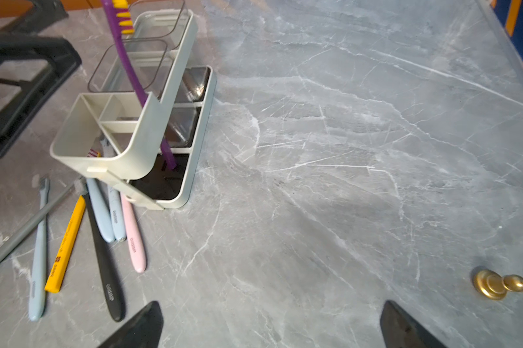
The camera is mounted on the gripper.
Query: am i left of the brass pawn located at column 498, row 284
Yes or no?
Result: yes
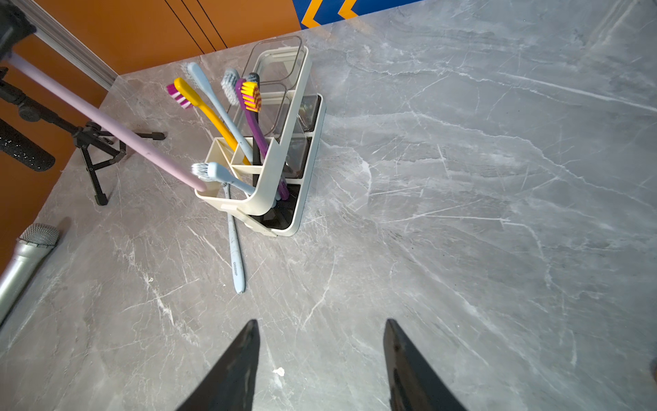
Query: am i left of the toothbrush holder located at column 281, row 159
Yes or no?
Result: no
